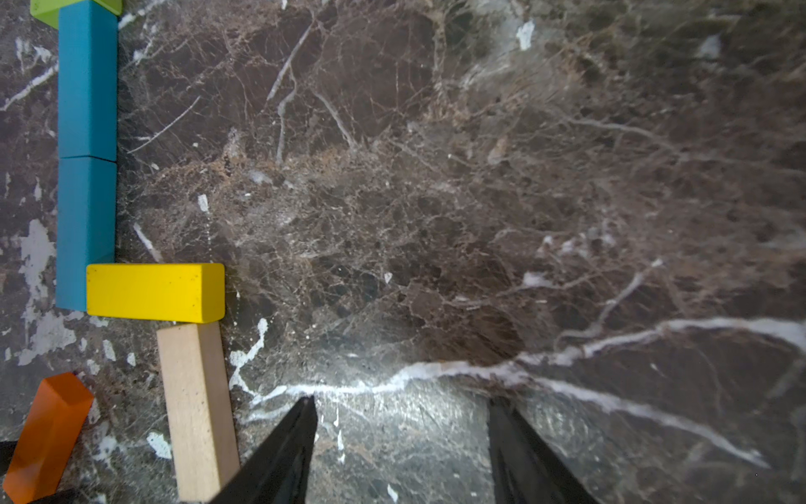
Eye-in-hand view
Shift the hand to face the yellow block seen at (177,292): how much over and up or down in mm?
Answer:
Left 123 millimeters; up 1 millimeter
In this image, is the blue block seen at (88,175) less than 400 millimeters from the tips of the fingers? (Y/N)
Answer:
Y
Tell me how much farther the gripper must advance to line up with the yellow block seen at (177,292). Report lengths in mm.
Answer:
65 millimeters
